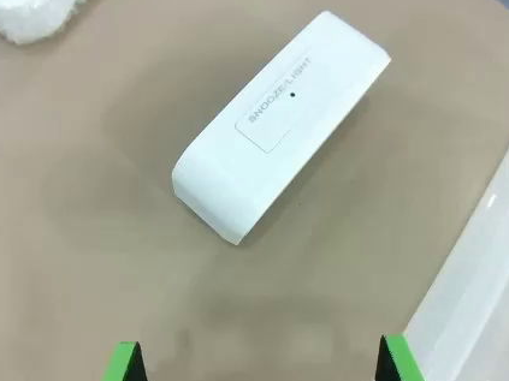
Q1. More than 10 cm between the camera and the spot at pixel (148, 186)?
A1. Yes

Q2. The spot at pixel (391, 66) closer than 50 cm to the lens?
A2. Yes

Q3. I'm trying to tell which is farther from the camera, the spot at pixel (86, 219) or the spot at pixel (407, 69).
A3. spot at pixel (407, 69)

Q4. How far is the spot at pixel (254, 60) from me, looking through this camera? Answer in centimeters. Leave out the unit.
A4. 29.6

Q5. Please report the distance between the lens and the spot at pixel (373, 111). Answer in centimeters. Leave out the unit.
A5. 30.2

